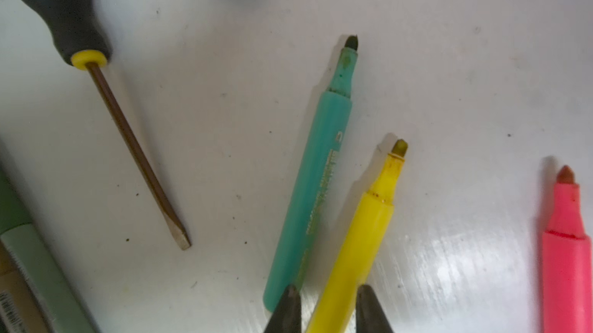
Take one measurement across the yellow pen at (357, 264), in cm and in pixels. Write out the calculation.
Real span: about 1.5 cm
Endpoints: (337, 256), (370, 270)
Span in pixels = sqrt((370 - 337)^2 + (270 - 256)^2) = 36 px
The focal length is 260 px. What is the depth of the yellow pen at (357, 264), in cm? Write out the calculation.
Depth = focal length * real span / span in pixels = 260 * 1.5 / 36 = 10.8 cm
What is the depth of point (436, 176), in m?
0.115
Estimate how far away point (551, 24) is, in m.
0.107
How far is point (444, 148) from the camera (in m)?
0.114
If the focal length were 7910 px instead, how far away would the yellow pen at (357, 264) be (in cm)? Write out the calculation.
Depth = focal length * real span / span in pixels = 7910 * 1.5 / 36 = 329.6 cm
